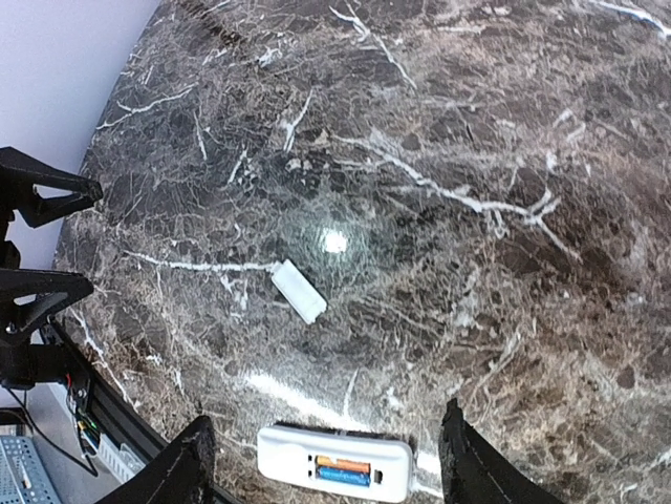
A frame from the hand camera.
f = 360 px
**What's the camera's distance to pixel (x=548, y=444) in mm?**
Roughly 195 mm.

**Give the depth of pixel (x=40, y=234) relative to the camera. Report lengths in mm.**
About 539 mm.

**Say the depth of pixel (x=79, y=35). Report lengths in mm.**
Around 495 mm.

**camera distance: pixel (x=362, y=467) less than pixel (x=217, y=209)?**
Yes.

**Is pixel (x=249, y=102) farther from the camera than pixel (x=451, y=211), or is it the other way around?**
Pixel (x=249, y=102) is deeper.

